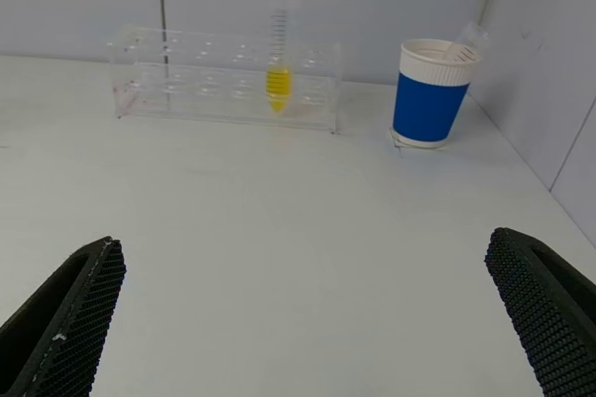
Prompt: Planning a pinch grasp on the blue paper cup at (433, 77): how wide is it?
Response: My estimate is 6.3 centimetres.

